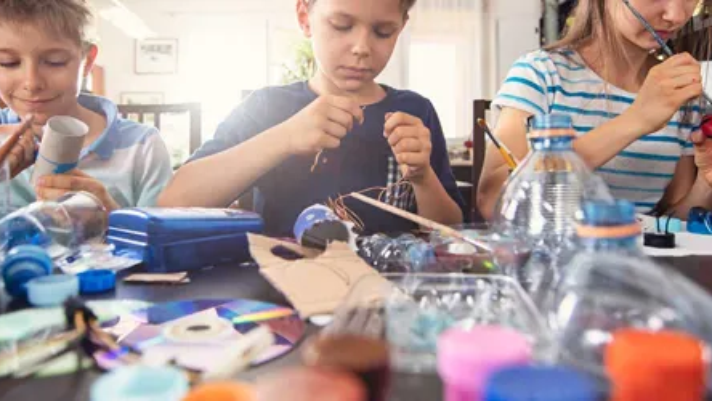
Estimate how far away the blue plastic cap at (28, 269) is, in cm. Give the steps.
Edges: (25, 244), (25, 300)
Actual size ≈ 4.5 cm
Size in pixels = 300 − 244 = 56 px
Focal length ≈ 580 px
Distance = focal length × actual size ÷ size in pixels = 580 × 4.5 ÷ 56 = 46.6 cm
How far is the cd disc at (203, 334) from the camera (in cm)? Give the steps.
Edges: (106, 331), (305, 323)
Actual size ≈ 13.3 cm
Size in pixels = √((305 − 106)² + (331 − 323)²) = 199 px
Distance = focal length × actual size ÷ size in pixels = 580 × 13.3 ÷ 199 = 38.8 cm
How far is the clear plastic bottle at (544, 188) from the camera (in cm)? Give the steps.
Edges: (566, 115), (513, 240)
Actual size ≈ 13.6 cm
Size in pixels = √((566 − 513)² + (240 − 115)²) = 136 px
Distance = focal length × actual size ÷ size in pixels = 580 × 13.6 ÷ 136 = 58.0 cm
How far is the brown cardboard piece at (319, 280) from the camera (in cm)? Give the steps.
Edges: (259, 271), (377, 271)
Actual size ≈ 9.7 cm
Size in pixels = 377 − 259 = 118 px
Distance = focal length × actual size ÷ size in pixels = 580 × 9.7 ÷ 118 = 47.7 cm
